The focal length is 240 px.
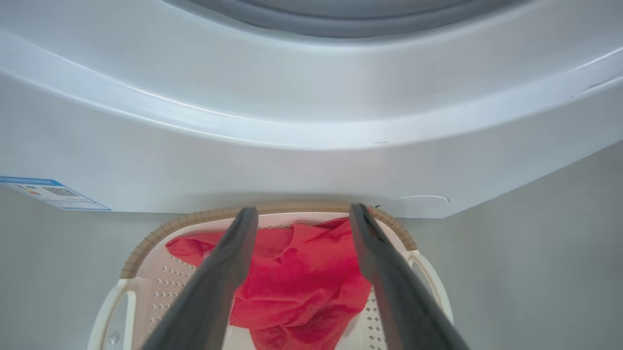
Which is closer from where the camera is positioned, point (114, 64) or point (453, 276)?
point (114, 64)

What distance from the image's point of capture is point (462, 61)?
0.143 meters

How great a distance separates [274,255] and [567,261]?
0.587m

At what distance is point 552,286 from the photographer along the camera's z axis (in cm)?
41.5

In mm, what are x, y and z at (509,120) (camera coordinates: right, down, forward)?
(145, -36, 167)

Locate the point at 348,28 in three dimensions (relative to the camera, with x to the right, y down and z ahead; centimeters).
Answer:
(2.0, -7.2, 12.0)

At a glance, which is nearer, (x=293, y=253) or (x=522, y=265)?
(x=293, y=253)

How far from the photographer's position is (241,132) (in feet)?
0.594

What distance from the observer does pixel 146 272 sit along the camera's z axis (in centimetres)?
22.7

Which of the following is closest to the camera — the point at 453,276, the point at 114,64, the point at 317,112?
the point at 114,64

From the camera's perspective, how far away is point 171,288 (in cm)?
26.0

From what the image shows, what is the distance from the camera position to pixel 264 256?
27.3 cm

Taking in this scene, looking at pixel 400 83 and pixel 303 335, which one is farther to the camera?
pixel 303 335

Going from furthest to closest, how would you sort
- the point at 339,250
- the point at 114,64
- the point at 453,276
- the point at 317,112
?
1. the point at 453,276
2. the point at 339,250
3. the point at 317,112
4. the point at 114,64

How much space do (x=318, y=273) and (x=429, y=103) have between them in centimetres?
21.7

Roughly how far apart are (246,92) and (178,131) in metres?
0.057

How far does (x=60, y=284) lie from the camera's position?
0.984 ft

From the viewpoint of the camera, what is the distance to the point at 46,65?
0.398ft

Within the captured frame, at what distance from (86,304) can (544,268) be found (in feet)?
2.463

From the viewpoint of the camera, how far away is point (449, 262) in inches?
15.89

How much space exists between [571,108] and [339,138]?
164 mm

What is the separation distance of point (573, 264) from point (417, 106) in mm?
574

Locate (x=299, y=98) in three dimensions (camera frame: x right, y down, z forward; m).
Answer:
(-0.007, -0.049, 0.164)
